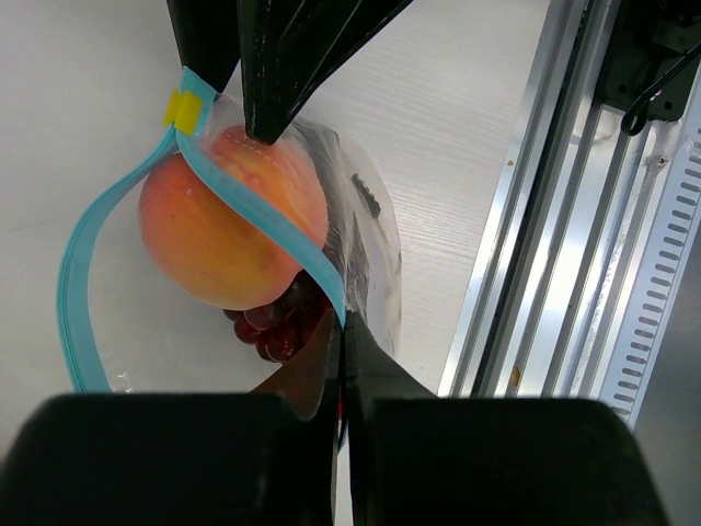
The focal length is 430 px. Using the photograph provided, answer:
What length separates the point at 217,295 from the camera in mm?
171

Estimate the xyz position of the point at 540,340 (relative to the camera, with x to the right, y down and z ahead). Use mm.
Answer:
(149, 58, 335)

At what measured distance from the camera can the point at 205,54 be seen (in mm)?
162

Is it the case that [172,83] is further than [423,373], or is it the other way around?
[423,373]

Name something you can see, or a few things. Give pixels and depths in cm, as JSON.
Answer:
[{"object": "aluminium rail", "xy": [570, 219], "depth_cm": 33.1}, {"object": "dark grapes", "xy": [274, 323], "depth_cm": 22.3}]

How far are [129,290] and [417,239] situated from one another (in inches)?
8.13

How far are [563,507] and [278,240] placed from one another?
0.12m

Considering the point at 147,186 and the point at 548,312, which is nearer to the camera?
the point at 147,186

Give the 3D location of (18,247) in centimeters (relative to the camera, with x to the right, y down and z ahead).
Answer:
(-22.3, -1.3, 28.2)

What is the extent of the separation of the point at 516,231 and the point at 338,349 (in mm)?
268

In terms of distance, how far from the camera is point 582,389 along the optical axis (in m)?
0.34

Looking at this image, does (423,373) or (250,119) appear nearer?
(250,119)

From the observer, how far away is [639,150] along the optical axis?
1.088ft

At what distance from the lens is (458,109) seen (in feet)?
1.02

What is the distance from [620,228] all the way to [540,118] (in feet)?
0.35

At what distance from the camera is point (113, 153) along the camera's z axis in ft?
0.93

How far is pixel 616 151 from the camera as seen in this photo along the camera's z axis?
1.085 ft

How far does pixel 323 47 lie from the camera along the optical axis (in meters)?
0.14
